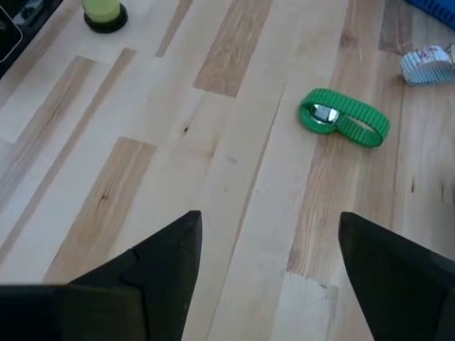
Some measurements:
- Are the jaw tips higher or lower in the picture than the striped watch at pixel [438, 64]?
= lower
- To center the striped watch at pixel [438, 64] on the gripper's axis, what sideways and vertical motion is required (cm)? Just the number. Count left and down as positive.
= (-18.1, -4.9)
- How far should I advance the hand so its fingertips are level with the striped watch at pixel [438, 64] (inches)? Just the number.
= 8.7
